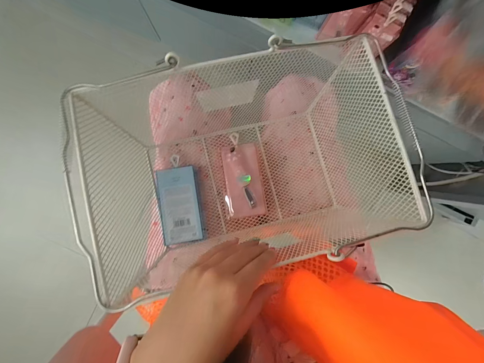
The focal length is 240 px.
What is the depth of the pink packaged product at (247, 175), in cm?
40.3
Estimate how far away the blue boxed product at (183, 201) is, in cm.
39.1
